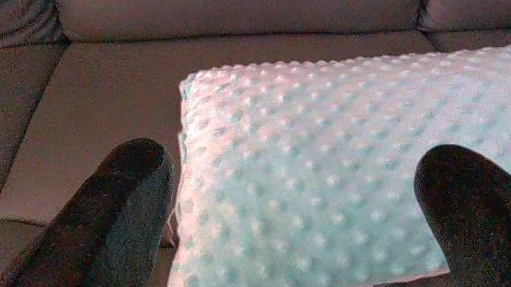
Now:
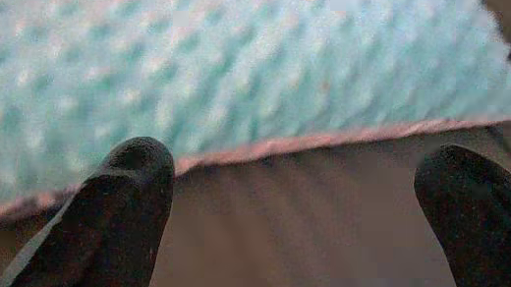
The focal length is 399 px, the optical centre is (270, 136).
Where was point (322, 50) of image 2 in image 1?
hidden
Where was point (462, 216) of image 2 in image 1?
on the gripper
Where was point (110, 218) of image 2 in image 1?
on the gripper
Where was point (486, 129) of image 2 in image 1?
out of view
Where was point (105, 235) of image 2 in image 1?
on the gripper
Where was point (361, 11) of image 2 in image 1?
hidden
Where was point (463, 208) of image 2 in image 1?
on the gripper
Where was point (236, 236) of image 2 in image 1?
out of view
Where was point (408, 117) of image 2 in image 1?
out of view
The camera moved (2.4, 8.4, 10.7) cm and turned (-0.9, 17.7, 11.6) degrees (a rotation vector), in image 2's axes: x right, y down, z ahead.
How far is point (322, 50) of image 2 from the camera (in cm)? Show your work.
In image 1: hidden, so can't triangulate
Estimated depth ≈ 20.4 cm
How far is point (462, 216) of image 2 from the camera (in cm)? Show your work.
In image 1: it moves with the camera, so can't triangulate
Estimated depth ≈ 8.2 cm
